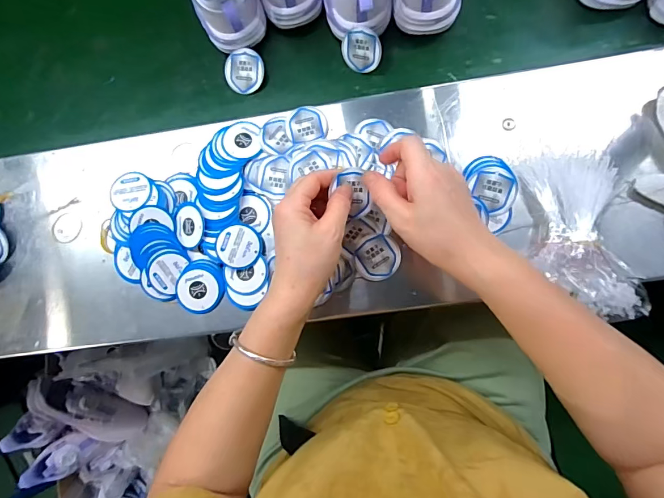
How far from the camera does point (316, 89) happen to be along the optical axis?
477 millimetres

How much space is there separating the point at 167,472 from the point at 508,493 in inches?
10.51

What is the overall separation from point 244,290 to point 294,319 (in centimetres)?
11.4

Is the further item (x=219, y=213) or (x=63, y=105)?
(x=63, y=105)

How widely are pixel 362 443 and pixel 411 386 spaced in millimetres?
165

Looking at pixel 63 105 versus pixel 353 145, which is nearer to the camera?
pixel 353 145

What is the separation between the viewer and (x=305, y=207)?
0.34 metres

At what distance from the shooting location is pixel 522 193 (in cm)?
42.9

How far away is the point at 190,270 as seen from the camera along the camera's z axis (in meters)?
0.43

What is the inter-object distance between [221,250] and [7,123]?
1.136 ft

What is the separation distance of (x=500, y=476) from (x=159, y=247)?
370 mm

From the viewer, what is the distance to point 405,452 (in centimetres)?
32.6

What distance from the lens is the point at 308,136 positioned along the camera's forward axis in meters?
0.44

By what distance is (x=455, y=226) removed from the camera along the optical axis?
31.3 cm

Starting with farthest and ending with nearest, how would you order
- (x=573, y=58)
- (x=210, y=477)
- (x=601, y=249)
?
(x=573, y=58) > (x=601, y=249) > (x=210, y=477)

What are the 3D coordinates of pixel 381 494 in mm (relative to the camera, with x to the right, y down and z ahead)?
(35, 179, 295)

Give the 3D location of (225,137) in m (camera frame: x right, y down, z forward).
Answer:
(-0.120, -0.125, 0.443)

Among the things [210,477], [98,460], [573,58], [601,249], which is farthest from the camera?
[98,460]

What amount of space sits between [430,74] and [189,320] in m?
0.39

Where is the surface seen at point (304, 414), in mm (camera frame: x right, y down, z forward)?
(-37, 216, 521)

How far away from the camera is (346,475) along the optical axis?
0.979 ft

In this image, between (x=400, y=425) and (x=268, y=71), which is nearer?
(x=400, y=425)

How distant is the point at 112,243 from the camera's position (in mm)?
444
